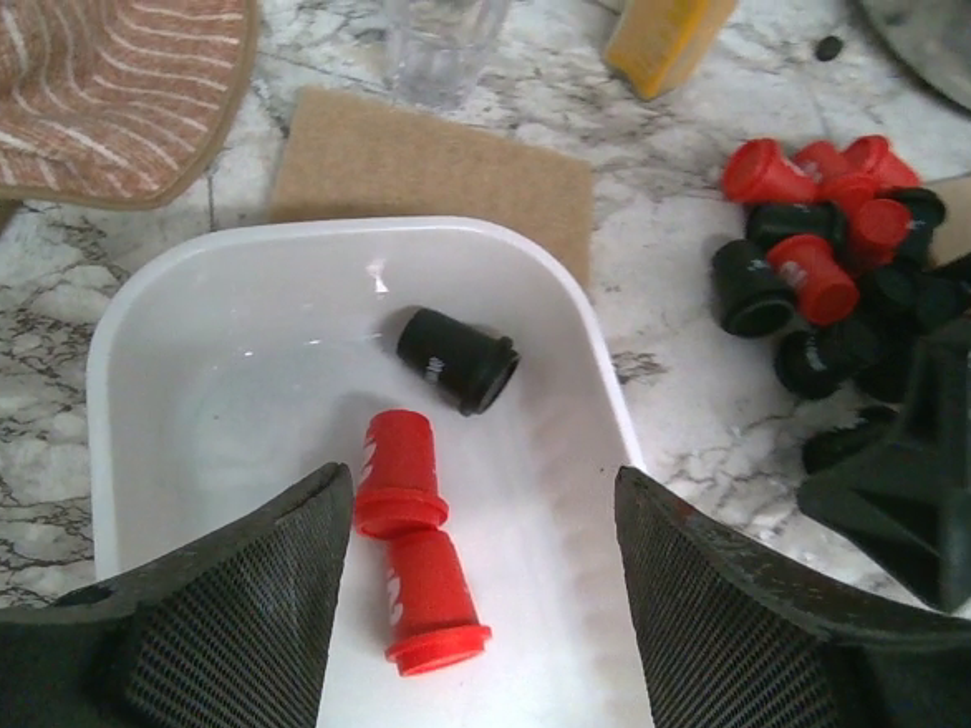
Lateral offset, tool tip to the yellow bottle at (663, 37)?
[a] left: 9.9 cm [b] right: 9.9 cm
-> b
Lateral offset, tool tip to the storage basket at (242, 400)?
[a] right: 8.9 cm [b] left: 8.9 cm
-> b
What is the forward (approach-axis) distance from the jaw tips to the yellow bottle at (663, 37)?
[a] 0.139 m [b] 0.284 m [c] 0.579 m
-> b
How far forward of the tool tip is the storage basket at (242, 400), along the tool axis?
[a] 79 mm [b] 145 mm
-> a
